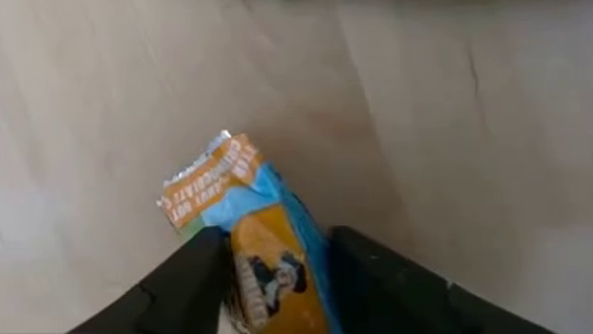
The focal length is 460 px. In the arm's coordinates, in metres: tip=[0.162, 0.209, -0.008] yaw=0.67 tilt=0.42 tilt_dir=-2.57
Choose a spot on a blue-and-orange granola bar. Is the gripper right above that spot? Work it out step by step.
Blue-and-orange granola bar: at (265, 261)
Where the gripper would land: (277, 243)
Error right in the image ≈ 0.004 m
Error up in the image ≈ 0.006 m (measured parallel to the ground, though from here the point appears below the landing spot)
Image right, in the arm's axes = (cos(yaw), sin(yaw)) = (cos(0.67), sin(0.67)) = (0.784, 0.621)
Image up, in the arm's axes = (-sin(yaw), cos(yaw)) = (-0.621, 0.784)
Move = error right · image right + error up · image up = 0.004 · (0.784, 0.621) + 0.006 · (-0.621, 0.784) = (-0.001, 0.007) m
Goal = tip + move = (0.162, 0.209) + (-0.001, 0.007) = (0.161, 0.216) m
Length of the move = √((-0.001)² + 0.007²) = 0.007 m
Lined up (within 0.02 m)? 0.007 < 0.02, so yes
